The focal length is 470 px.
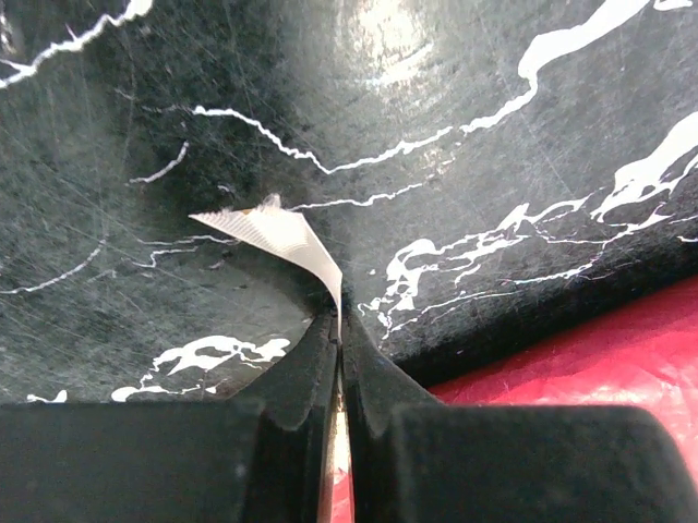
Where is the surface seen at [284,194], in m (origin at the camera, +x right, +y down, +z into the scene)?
(-0.015, -0.016, 0.112)

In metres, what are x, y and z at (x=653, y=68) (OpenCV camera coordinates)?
(0.070, -0.045, 0.108)

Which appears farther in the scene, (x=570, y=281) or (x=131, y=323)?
(x=570, y=281)

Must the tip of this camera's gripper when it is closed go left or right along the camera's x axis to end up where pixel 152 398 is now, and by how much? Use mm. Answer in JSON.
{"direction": "left", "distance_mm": 65}

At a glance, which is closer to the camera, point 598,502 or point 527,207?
point 598,502

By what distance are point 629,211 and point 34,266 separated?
165 millimetres

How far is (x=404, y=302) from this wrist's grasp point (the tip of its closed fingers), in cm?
2.2

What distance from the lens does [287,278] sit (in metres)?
0.13

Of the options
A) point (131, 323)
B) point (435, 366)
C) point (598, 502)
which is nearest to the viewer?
point (598, 502)

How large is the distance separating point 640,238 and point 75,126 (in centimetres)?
16.3

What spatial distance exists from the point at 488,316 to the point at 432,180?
0.230ft

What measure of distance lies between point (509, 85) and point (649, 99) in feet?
0.13

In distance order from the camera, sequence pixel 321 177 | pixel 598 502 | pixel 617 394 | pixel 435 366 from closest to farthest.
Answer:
1. pixel 598 502
2. pixel 321 177
3. pixel 617 394
4. pixel 435 366

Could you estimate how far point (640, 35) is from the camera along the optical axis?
3.99 inches

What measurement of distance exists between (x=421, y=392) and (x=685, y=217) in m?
0.12

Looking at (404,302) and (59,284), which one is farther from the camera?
(404,302)

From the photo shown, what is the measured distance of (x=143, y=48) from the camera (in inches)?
3.26

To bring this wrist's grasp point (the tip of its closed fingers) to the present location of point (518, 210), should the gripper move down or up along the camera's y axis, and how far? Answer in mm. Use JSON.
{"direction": "up", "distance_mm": 33}

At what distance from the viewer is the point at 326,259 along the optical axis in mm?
130

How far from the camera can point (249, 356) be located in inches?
6.12

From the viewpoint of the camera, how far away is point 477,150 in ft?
0.38

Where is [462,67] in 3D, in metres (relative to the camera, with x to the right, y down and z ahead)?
(0.024, -0.041, 0.098)

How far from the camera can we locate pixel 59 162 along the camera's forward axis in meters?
0.09

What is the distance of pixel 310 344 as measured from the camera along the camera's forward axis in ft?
0.36

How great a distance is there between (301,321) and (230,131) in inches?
2.71

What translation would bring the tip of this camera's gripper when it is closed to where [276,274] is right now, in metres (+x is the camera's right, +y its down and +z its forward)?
(-0.017, -0.016, -0.019)

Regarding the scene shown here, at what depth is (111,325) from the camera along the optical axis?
0.429ft
